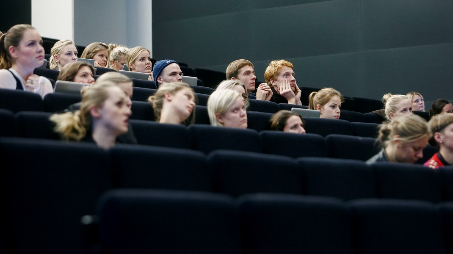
**Find the distance between the seat backrest near x=167, y=222 and the camera. I need it in feet.**
From the viewpoint of this photo, the seat backrest near x=167, y=222 is 11.2 feet away.

**The spot at x=151, y=152 — depth, in feet?**
The z-distance from the camera to the spot at x=151, y=152 is 12.9 feet.

**Find the depth of the spot at x=149, y=162. I need it in feet.**
The depth of the spot at x=149, y=162 is 12.9 feet.

